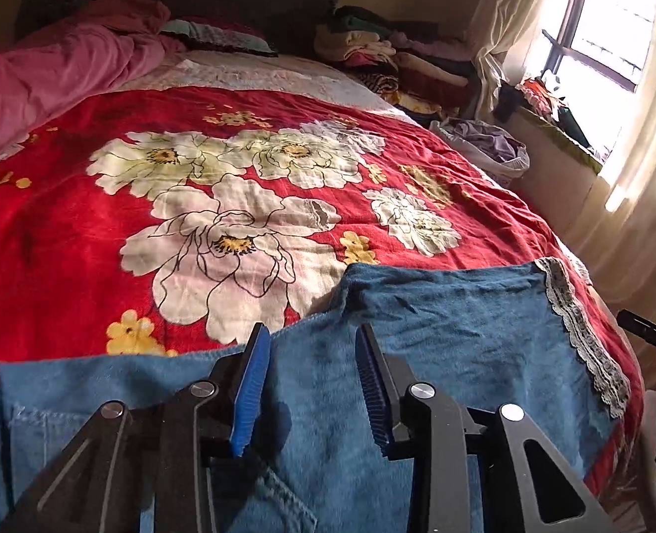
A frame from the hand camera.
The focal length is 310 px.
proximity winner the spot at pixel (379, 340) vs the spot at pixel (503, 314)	The spot at pixel (379, 340).
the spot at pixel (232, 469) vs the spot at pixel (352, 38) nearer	The spot at pixel (232, 469).
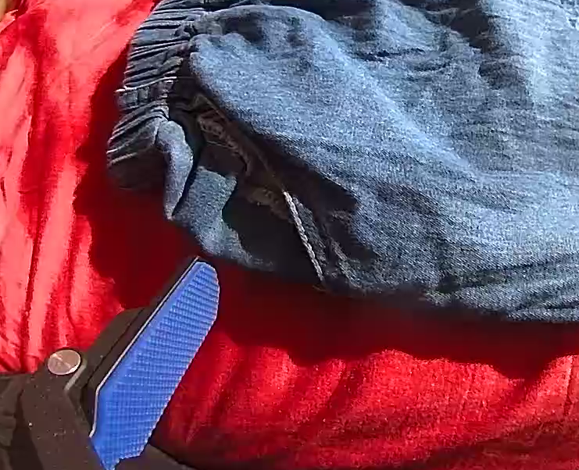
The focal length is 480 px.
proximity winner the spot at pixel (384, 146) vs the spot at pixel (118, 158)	The spot at pixel (384, 146).
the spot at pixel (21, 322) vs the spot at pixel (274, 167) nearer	The spot at pixel (274, 167).
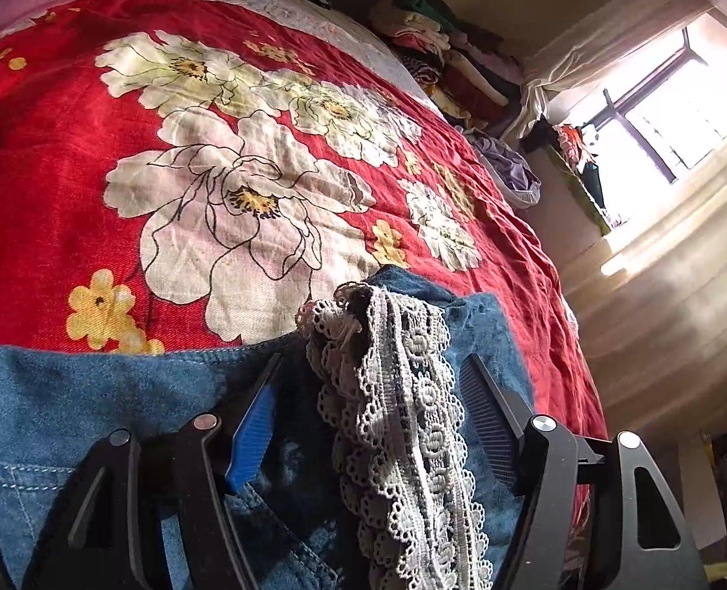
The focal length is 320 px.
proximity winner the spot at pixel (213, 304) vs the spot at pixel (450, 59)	The spot at pixel (213, 304).
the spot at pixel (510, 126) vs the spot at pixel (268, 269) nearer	The spot at pixel (268, 269).
